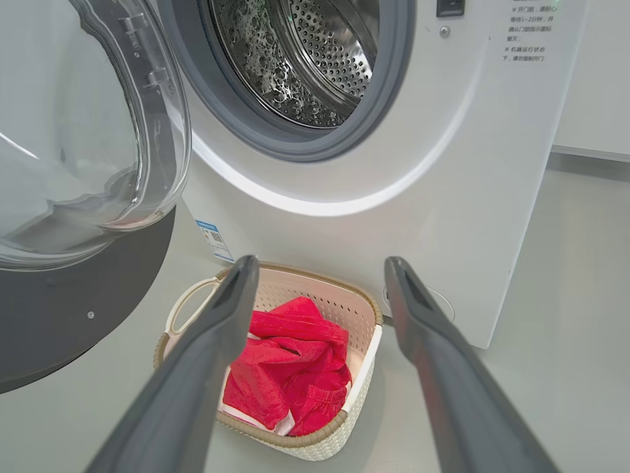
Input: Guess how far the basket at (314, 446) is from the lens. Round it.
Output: 13 inches.
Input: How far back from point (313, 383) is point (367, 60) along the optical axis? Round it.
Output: 8 inches.
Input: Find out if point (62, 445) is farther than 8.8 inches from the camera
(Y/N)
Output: Y.
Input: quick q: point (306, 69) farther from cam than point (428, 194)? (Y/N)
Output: Y.
